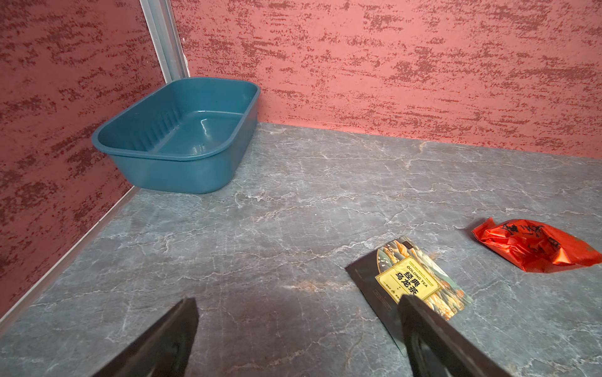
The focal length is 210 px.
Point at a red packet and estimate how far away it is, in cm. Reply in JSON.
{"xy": [533, 244], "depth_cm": 21.3}
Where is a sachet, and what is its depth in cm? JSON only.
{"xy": [411, 277], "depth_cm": 20.8}
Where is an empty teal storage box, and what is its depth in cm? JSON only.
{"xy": [176, 173], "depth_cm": 24.5}
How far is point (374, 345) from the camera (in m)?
0.170
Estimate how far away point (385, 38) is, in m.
0.343
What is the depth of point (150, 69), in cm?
36.5
